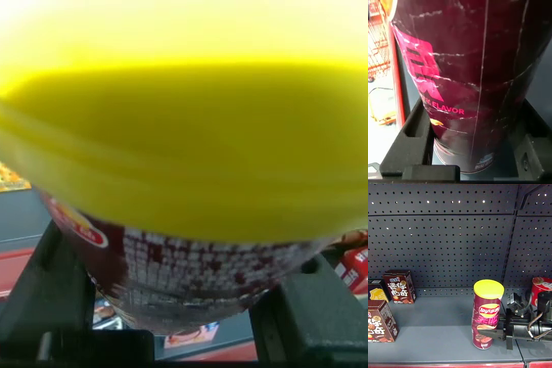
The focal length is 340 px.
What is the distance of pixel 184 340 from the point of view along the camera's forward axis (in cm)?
61.7

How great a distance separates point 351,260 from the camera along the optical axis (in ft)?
2.296

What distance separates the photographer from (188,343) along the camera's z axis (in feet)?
2.027

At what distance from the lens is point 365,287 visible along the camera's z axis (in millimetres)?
721

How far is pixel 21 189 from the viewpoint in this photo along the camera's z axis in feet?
1.004

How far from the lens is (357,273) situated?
687 millimetres
